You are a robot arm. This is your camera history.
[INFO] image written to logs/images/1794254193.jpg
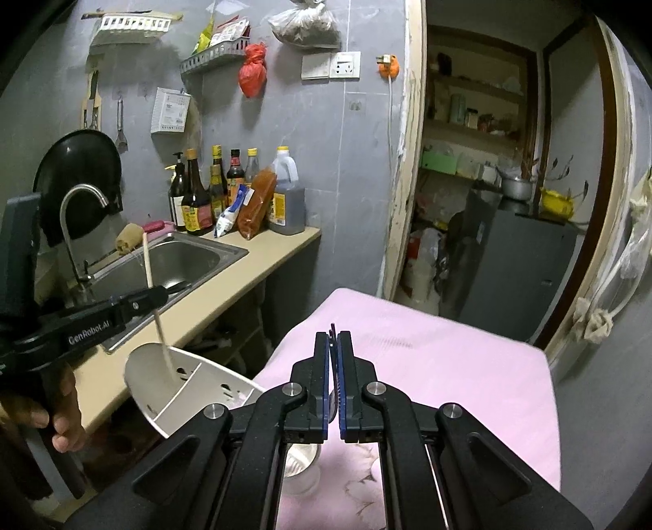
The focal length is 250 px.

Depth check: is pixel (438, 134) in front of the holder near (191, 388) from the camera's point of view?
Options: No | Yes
No
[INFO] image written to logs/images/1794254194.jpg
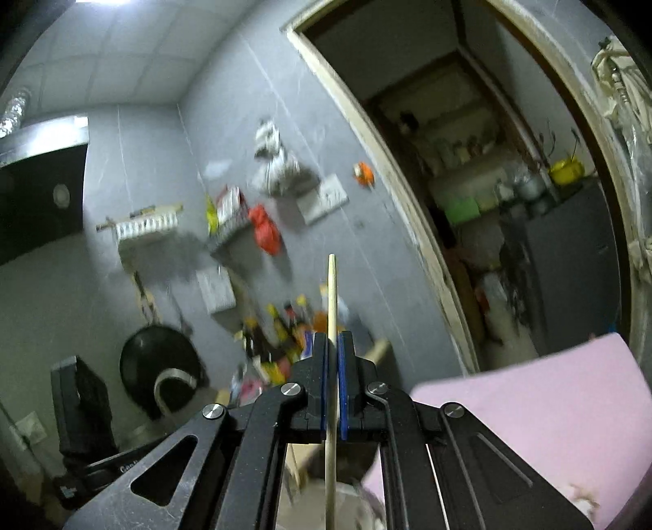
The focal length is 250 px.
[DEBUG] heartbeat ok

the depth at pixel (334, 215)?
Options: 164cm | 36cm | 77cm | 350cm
77cm
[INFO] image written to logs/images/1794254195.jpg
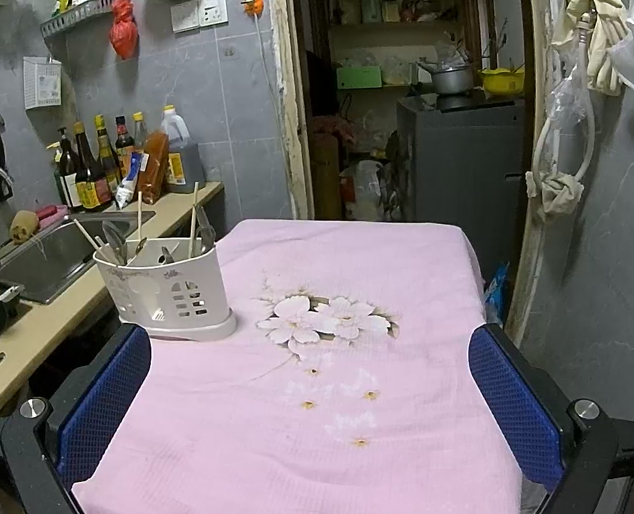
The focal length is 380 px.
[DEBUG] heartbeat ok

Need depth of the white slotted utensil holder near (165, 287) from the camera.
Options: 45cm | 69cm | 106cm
45cm
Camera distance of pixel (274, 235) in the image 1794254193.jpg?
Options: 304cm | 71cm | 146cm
71cm
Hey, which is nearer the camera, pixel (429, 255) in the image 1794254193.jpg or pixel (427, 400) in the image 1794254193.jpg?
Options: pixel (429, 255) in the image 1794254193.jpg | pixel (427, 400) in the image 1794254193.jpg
pixel (427, 400) in the image 1794254193.jpg
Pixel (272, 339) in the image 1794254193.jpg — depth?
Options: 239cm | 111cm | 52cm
111cm
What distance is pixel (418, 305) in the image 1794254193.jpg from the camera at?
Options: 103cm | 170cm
170cm
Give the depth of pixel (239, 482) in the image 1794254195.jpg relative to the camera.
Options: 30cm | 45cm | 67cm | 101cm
30cm
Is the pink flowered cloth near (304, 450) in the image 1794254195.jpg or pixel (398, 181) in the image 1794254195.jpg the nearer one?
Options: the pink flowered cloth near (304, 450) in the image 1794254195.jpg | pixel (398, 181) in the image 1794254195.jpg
the pink flowered cloth near (304, 450) in the image 1794254195.jpg
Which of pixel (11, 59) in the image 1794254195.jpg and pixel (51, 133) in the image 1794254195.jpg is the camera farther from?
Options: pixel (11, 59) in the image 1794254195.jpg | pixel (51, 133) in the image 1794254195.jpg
pixel (51, 133) in the image 1794254195.jpg
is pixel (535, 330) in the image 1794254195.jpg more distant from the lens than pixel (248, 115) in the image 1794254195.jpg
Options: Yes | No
Yes
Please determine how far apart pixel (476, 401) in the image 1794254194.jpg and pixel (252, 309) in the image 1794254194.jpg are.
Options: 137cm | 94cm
94cm
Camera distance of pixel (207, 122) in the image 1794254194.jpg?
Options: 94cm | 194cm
94cm
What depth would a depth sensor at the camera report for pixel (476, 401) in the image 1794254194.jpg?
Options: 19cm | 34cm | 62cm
34cm
